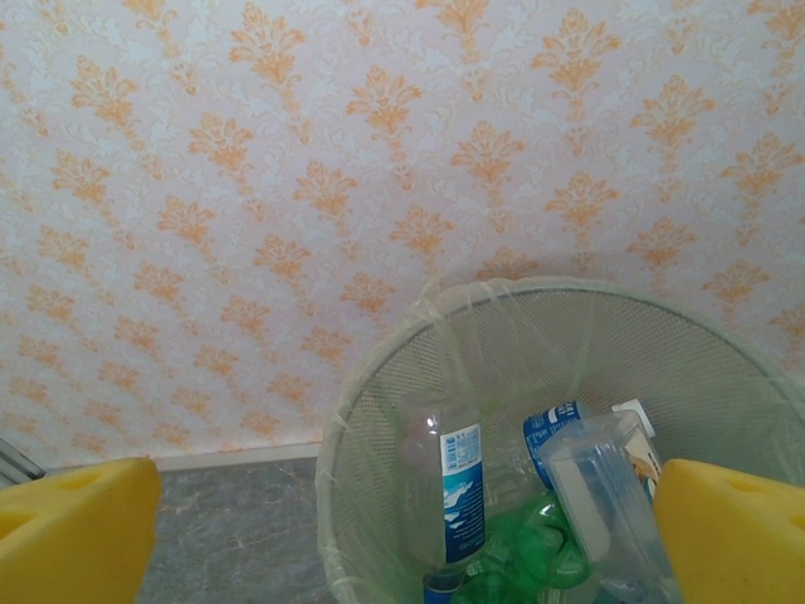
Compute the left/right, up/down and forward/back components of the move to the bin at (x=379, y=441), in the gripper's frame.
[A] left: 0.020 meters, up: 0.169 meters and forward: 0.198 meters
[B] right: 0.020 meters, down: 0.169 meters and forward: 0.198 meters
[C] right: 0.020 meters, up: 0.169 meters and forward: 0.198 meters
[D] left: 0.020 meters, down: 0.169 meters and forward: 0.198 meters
[D] left: 0.020 meters, down: 0.169 meters and forward: 0.198 meters
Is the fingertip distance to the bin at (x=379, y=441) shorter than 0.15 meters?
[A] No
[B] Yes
[A] No
